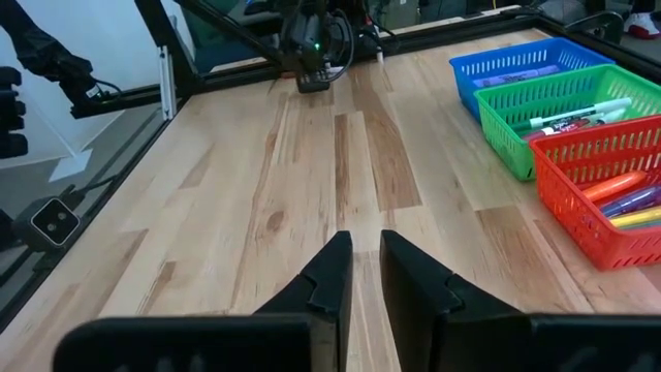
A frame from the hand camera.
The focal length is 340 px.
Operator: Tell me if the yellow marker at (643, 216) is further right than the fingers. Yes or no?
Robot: yes
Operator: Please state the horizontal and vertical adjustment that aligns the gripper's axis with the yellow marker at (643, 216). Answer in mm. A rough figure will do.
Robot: right by 229 mm; down by 57 mm
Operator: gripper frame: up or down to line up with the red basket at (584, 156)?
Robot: down
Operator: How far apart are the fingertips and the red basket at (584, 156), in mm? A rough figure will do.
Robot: 282 mm
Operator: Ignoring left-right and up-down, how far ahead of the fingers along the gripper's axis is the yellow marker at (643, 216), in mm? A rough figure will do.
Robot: 141 mm
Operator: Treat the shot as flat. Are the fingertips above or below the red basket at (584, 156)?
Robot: below
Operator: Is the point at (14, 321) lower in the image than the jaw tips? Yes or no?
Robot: yes
